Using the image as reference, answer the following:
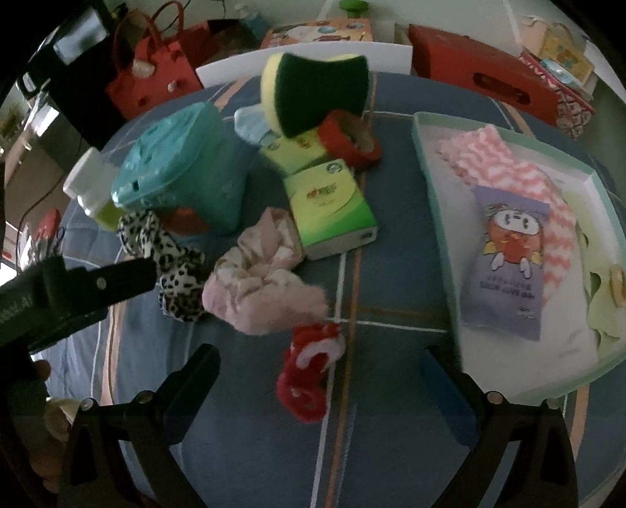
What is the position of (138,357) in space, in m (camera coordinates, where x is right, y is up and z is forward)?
(-0.151, -0.069, 0.154)

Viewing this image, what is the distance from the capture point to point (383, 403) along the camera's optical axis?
4.93 inches

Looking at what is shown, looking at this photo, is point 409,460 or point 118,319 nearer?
point 409,460

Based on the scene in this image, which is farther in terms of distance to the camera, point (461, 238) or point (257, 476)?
point (461, 238)

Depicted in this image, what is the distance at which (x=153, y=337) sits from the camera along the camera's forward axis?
159 millimetres

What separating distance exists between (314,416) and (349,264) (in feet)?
0.32

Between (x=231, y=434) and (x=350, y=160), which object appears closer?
(x=231, y=434)

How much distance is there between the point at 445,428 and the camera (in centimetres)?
11.2

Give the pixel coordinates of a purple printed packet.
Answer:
[508, 254]

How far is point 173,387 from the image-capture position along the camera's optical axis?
0.07 meters

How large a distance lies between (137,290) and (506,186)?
0.25 meters

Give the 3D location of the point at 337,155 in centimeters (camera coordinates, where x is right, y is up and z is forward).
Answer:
(1.6, 9.3, 17.0)

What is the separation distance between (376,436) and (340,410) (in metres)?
0.03

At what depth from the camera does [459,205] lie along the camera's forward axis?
160 mm

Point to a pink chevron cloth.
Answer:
[512, 176]

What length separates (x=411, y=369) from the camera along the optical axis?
0.13 m

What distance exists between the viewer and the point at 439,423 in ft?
0.38

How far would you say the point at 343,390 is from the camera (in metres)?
0.13

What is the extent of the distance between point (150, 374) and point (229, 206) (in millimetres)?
149
